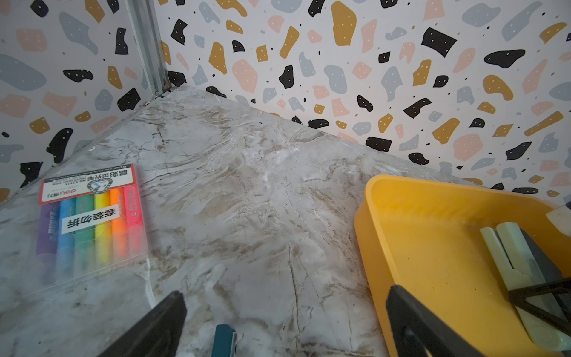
Question: please estimate depth for the rainbow highlighter packet at column 89, row 216
I need it in metres.
Answer: 0.214 m

Question: Guess how far pixel column 251, row 223 is from the lens. I need it in metres.
Answer: 0.268 m

Question: Work out how much farther pixel column 465, row 216 lies from the camera than pixel column 50, row 211 does. I need it in metres.
Answer: 0.124 m

Question: Of pixel column 481, row 319 and pixel column 85, row 329, which sits deeper in the scene?
Answer: Pixel column 481, row 319

Question: Which is nearer to the camera, would you say: pixel column 429, row 86 or pixel column 59, row 55?
Answer: Pixel column 59, row 55

